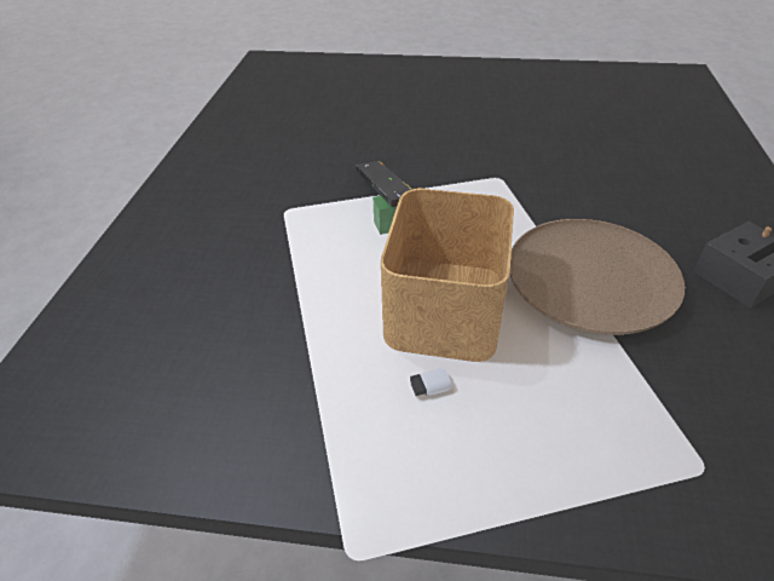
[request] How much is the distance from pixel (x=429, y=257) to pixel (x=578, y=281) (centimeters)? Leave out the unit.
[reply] 20.0
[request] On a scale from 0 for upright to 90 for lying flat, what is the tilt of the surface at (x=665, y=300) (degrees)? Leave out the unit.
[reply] 68
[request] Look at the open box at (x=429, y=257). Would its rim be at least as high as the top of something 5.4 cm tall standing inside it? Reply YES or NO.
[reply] YES.
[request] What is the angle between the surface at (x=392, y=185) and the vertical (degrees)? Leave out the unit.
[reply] 73
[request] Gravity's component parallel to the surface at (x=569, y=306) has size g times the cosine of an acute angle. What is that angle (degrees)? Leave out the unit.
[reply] 90
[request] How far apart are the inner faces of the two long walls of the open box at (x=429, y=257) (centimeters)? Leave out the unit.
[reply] 13.2
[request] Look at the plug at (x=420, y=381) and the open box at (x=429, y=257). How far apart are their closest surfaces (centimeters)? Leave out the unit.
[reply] 2.4
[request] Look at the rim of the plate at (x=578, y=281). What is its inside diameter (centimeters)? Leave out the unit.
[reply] 21.5
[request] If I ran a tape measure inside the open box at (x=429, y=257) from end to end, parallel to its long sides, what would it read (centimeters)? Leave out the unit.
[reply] 16.1
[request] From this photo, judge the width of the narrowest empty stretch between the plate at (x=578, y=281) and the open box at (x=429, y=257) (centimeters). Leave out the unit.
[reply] 0.7
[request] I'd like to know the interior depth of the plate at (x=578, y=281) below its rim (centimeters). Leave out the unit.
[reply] 2.0
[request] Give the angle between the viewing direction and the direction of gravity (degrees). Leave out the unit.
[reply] 47
